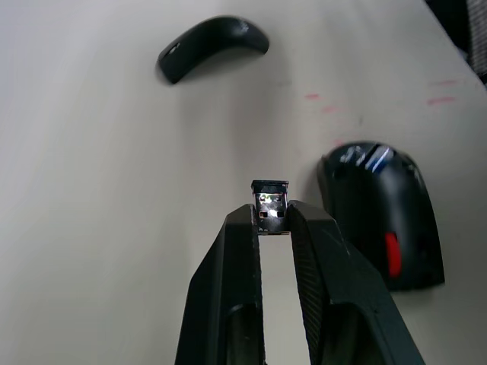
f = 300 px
grip width for the small receiver = 0.011 meters.
the small receiver long side = 0.018 meters.
the small receiver distance to camera = 0.102 meters.
